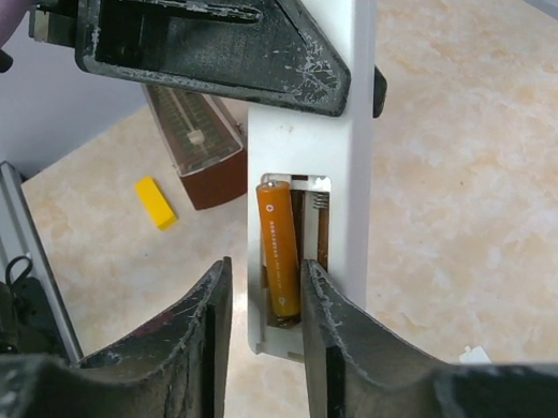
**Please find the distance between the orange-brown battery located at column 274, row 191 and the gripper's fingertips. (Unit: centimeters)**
Roughly 2.7 centimeters

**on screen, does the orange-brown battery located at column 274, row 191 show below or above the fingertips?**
Above

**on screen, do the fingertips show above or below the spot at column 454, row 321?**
Above

